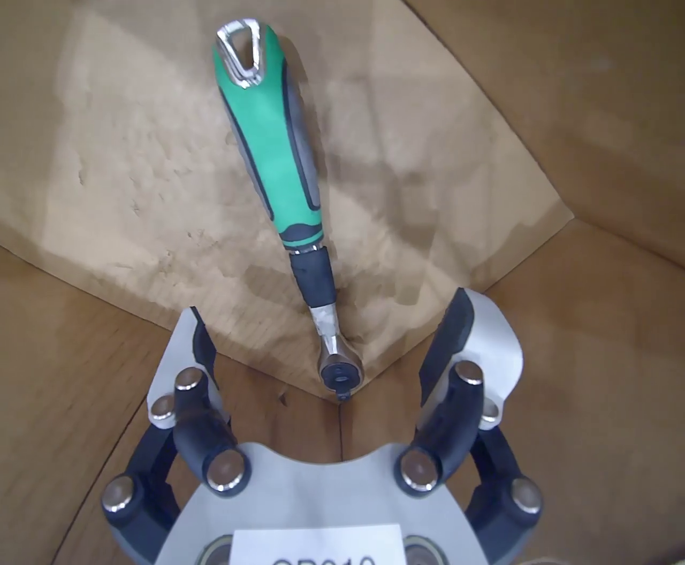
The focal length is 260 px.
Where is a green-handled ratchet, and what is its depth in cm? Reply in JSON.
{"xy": [260, 97], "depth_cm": 8.5}
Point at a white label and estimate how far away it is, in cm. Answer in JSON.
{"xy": [360, 544], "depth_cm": 4.7}
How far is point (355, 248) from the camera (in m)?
0.150
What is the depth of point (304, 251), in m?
0.124
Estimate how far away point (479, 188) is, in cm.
13.0
